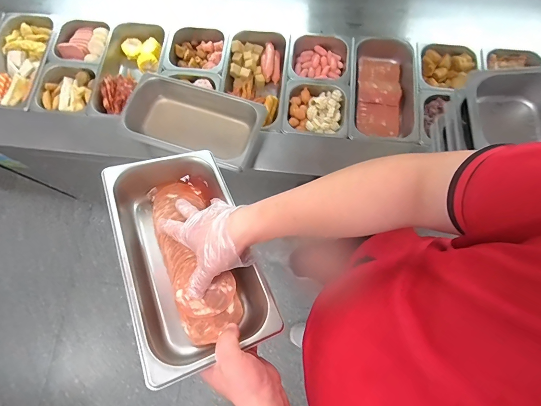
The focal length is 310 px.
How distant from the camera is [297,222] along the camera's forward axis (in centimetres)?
36.9

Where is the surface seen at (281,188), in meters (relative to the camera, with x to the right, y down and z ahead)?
(0.029, -0.038, 0.827)

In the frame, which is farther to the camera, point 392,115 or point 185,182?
point 392,115

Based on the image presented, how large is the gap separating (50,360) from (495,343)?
1.76 m

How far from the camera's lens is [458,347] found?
0.21 meters

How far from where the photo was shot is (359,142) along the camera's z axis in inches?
30.73

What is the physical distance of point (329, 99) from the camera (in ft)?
2.76

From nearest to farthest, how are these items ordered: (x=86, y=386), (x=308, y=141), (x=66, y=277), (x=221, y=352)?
1. (x=221, y=352)
2. (x=308, y=141)
3. (x=86, y=386)
4. (x=66, y=277)

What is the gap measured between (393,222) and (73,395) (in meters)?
1.62

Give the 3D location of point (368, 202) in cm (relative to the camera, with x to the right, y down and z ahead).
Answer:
(10.9, 0.0, 34.1)

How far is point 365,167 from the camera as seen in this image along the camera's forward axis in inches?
14.15

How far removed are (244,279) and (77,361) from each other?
1.38 m

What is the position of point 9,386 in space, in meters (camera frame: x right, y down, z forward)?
(-1.172, 0.824, 1.373)

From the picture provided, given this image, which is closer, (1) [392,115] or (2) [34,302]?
(1) [392,115]

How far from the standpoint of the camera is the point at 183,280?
0.43 metres

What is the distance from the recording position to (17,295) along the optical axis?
1.49 metres

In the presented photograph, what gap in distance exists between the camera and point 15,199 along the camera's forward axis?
162.7 centimetres

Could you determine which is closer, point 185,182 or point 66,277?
point 185,182

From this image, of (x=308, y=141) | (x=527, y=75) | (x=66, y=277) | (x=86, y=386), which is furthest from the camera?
(x=66, y=277)

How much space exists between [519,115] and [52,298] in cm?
186.5

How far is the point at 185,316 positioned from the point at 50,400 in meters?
1.44

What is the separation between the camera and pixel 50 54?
35.84 inches

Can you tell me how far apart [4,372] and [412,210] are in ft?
6.20
